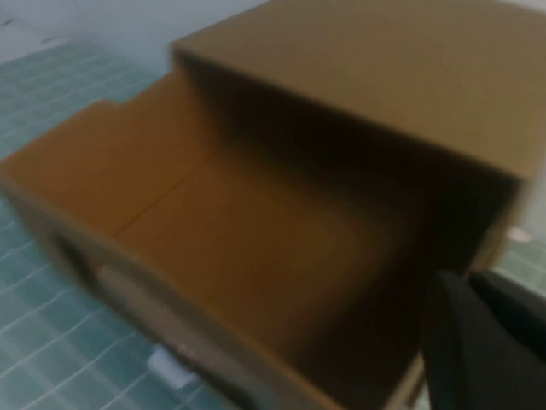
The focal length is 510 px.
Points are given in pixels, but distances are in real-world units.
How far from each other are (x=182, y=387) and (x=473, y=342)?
451 mm

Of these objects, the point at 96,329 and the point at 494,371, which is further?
the point at 96,329

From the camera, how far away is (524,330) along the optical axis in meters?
0.090

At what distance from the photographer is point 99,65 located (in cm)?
101.5

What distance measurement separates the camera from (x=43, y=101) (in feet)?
2.926

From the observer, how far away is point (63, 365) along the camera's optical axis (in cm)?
50.2

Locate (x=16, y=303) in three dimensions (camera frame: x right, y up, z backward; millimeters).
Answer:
(-266, -99, -555)

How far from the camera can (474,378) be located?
7.1 cm

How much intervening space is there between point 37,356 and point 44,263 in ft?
0.432

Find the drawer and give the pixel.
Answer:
(257, 248)

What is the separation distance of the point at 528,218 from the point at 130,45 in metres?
0.761

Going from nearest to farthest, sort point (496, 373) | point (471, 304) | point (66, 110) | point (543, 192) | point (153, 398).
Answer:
1. point (496, 373)
2. point (471, 304)
3. point (153, 398)
4. point (543, 192)
5. point (66, 110)

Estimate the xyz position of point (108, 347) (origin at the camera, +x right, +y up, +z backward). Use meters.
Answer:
(-0.158, -0.137, -0.522)

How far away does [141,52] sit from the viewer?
999 millimetres

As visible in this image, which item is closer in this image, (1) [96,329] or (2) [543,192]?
(1) [96,329]

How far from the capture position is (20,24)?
113.7cm

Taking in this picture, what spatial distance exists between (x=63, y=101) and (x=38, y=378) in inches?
21.75

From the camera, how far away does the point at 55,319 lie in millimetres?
543
